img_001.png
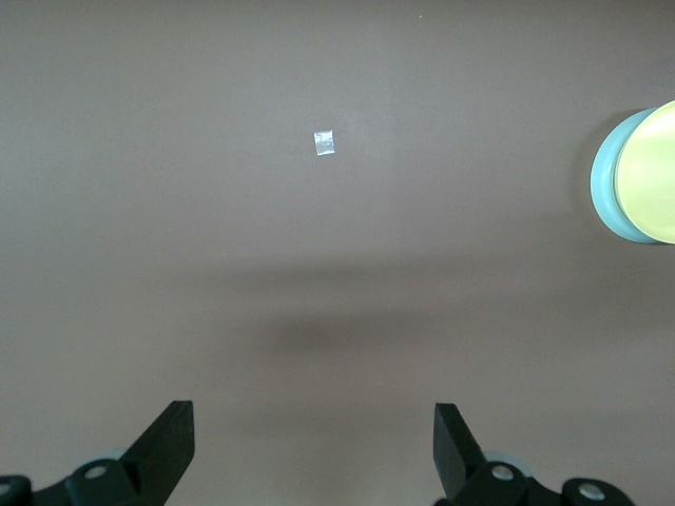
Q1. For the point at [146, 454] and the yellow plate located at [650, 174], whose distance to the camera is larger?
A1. the yellow plate located at [650, 174]

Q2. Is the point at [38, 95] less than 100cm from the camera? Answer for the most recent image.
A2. yes

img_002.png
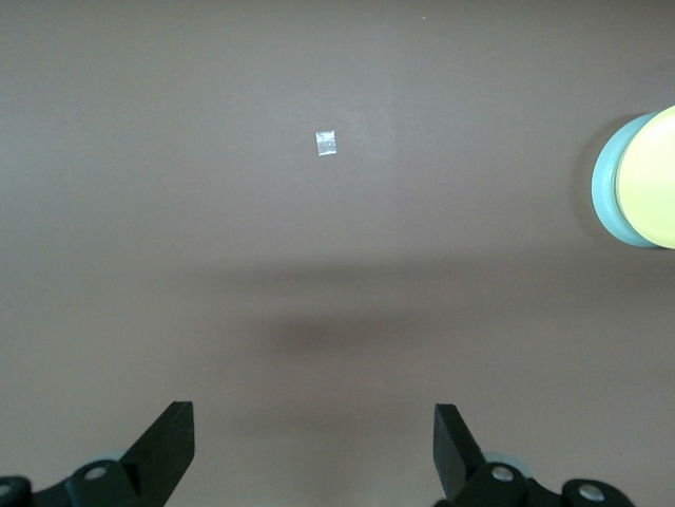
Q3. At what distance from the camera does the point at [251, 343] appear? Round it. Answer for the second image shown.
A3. 59cm

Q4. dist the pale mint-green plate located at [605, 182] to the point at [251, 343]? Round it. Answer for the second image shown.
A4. 54cm

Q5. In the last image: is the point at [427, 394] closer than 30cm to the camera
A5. no

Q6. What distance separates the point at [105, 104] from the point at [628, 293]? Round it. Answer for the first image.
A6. 77cm

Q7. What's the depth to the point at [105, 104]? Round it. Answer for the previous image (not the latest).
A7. 53cm

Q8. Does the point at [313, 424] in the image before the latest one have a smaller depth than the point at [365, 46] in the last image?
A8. no

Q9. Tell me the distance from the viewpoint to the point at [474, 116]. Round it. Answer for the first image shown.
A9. 54cm

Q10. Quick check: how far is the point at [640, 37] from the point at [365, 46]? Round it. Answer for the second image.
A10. 35cm

